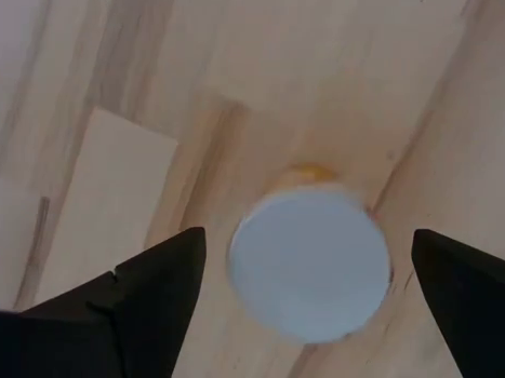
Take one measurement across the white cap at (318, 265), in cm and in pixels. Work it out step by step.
Actual size ≈ 4.5 cm
Edge pixels: (253, 207), (373, 315)
Apparent size = √((373 − 253)² + (315 − 207)²) = 161 px
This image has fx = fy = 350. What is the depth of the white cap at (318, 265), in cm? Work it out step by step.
Distance = focal length × actual size / apparent size = 350 × 4.5 / 161 = 9.8 cm
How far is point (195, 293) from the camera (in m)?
0.101
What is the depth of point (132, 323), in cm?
6.6
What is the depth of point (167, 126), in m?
0.155
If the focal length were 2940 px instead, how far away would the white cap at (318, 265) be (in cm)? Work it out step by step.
Distance = focal length × actual size / apparent size = 2940 × 4.5 / 161 = 82.2 cm
